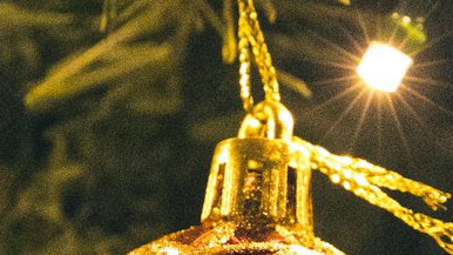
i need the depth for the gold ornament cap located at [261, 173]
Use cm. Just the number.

24.2

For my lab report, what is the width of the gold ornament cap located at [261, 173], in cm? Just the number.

1.1

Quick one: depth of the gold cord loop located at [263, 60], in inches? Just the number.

9.4

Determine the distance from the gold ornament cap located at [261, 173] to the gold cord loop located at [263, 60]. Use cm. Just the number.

1.2

